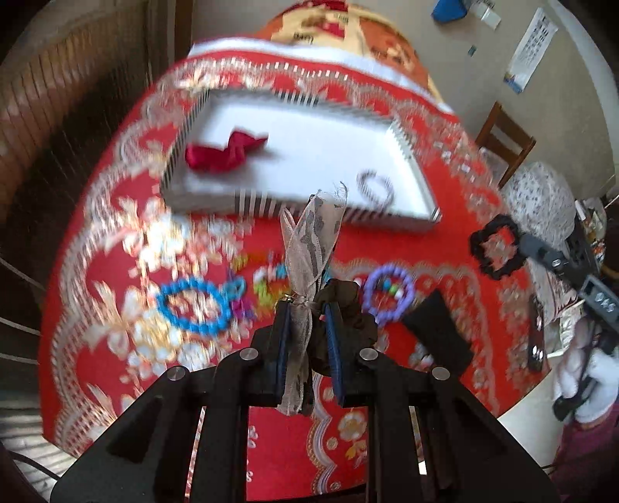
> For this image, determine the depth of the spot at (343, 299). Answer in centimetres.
13.0 cm
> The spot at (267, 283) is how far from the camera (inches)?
8.6 in
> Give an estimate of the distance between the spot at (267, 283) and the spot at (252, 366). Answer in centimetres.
14.7 cm
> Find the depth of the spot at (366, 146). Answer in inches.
13.9 in
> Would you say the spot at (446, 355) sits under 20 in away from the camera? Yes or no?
yes
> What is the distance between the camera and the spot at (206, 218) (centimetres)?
23.3 cm
